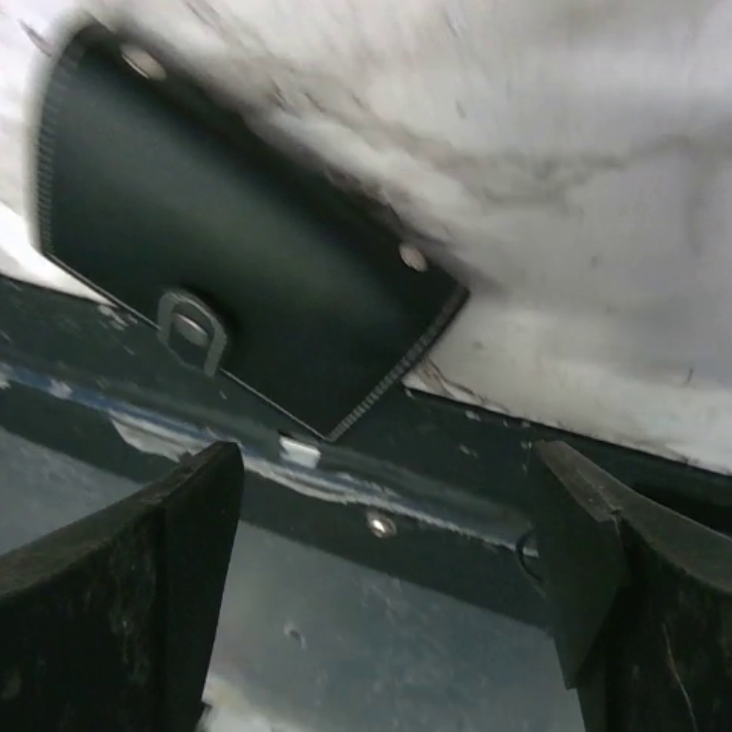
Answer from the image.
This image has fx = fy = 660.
- Forward gap along the approach axis between gripper tips and the card holder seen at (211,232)?
[A] 4 centimetres
[B] 2 centimetres
[C] 1 centimetre
[D] 3 centimetres
- A
- Is the target, the card holder, left or right of where the fingers are?
[A] left
[B] right
- A
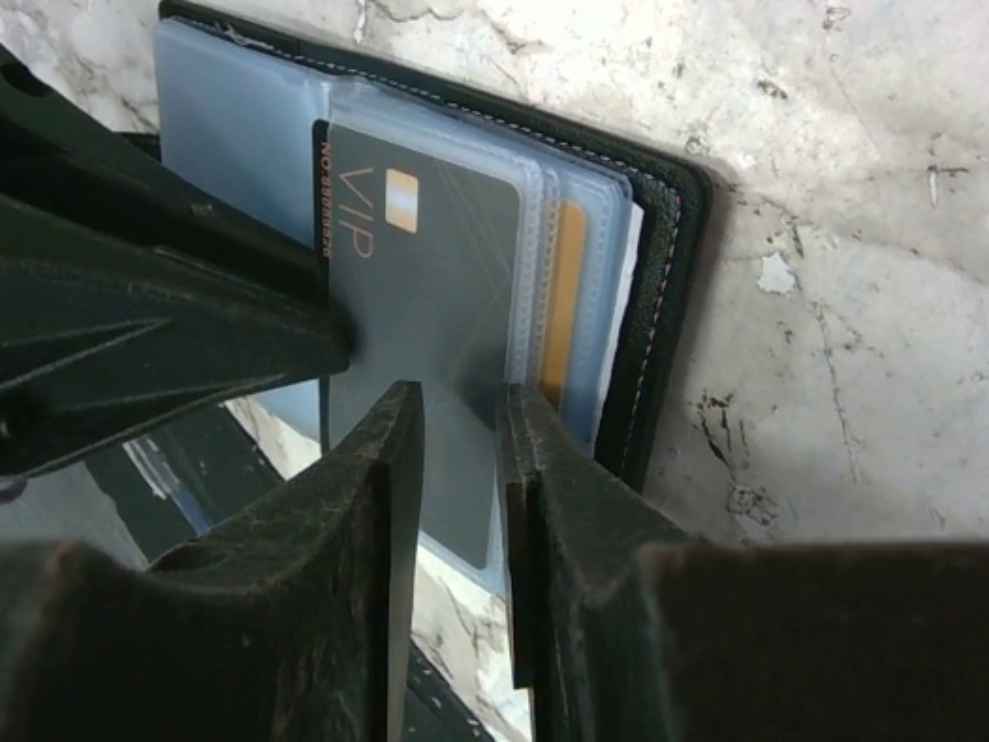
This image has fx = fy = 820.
- Forward gap along the approach axis between gripper tips and the card holder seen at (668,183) (centimeters)? Round it.
- 1 centimetre
- Is the target, the card holder, left or right of where the fingers are?
[A] right
[B] left
- A
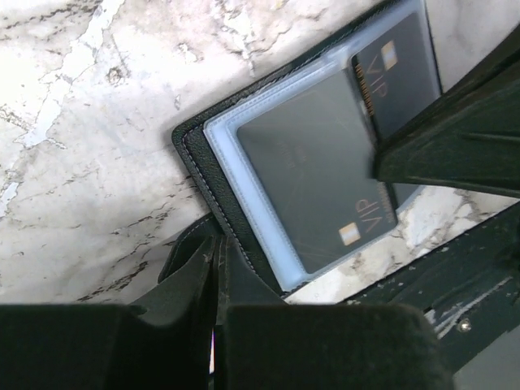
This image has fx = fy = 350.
- Forward gap along the approach axis between gripper tips and the dark grey credit card seen at (306,144)?
[A] 4 centimetres
[B] 2 centimetres
[C] 7 centimetres
- A
- Is the target, the dark grey credit card seen at (306,144), left or right of where the fingers are?
[A] right
[B] left
- A
